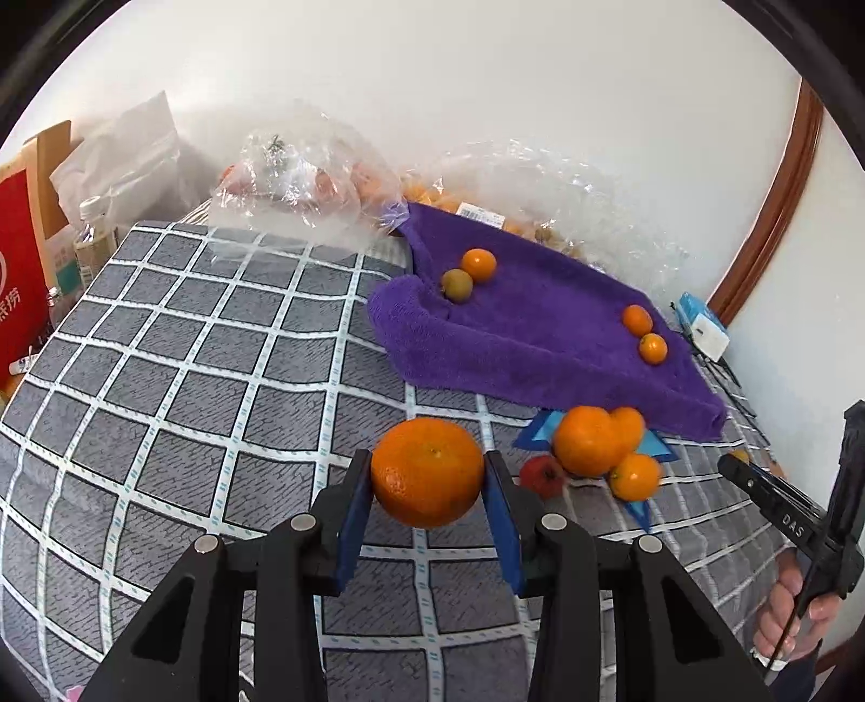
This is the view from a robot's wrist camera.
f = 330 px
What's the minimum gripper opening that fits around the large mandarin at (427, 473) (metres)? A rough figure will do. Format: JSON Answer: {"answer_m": 0.04}
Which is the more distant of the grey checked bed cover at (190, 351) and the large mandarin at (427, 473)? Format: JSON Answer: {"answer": "grey checked bed cover"}
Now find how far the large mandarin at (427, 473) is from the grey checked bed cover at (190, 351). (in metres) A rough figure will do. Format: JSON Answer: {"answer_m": 0.15}
